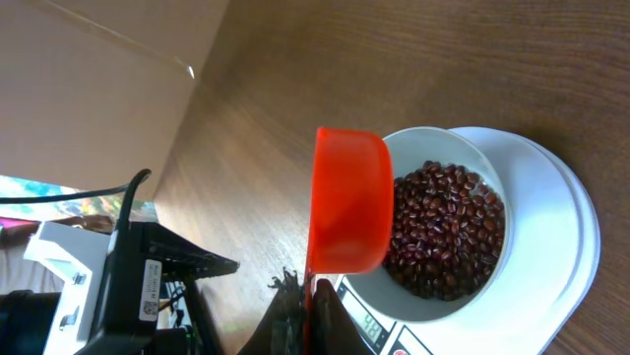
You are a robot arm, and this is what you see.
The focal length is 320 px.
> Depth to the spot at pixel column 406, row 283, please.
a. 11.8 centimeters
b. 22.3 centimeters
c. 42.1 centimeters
b.
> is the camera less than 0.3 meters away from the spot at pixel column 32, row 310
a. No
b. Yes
b.
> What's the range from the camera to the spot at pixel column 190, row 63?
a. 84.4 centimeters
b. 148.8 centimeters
a.
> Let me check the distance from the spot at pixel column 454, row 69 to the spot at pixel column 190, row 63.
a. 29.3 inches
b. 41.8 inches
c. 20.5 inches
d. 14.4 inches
a.
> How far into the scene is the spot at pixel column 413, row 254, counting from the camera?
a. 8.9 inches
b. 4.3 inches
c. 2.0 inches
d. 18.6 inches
a.
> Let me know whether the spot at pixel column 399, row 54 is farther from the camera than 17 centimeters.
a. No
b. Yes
b.
